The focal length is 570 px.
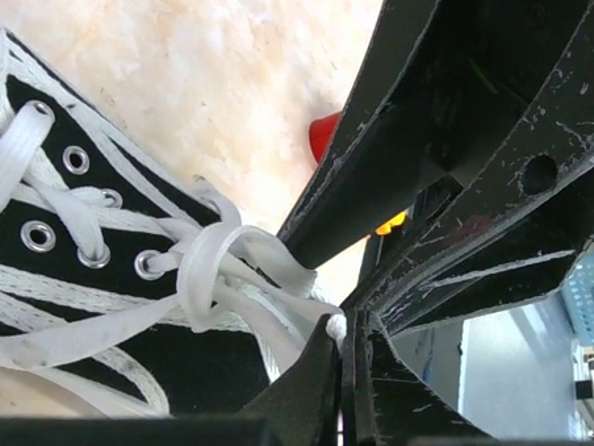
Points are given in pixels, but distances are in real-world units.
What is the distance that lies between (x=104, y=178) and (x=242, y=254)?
2.06 inches

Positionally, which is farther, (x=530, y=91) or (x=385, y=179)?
(x=385, y=179)

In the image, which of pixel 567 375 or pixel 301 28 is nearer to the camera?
pixel 301 28

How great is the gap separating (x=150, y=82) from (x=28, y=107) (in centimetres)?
11.2

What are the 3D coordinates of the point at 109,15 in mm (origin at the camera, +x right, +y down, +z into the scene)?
(-81, -91, 263)

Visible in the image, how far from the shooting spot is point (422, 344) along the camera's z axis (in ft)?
1.384

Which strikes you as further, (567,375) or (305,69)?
(567,375)

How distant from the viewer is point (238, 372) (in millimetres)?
172

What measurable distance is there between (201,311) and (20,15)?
5.81 inches

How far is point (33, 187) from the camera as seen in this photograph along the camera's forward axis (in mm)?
159

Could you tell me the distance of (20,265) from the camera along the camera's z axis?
5.74 inches

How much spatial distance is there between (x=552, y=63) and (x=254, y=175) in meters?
0.202

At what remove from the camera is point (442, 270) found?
14.7 centimetres

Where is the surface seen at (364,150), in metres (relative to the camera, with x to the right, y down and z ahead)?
(0.019, -0.020, 0.155)

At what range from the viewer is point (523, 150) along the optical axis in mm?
123

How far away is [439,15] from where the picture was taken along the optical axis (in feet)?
0.453

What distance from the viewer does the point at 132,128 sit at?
0.844 ft

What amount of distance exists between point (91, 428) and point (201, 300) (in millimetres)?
119

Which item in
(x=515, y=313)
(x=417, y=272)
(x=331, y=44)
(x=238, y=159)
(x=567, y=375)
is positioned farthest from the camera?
(x=567, y=375)

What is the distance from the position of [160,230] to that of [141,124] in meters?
0.107

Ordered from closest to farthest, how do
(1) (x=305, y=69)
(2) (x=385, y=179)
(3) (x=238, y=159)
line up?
(2) (x=385, y=179)
(3) (x=238, y=159)
(1) (x=305, y=69)

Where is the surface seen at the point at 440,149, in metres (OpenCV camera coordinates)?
(0.046, -0.023, 0.180)

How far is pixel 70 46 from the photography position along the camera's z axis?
0.242 m
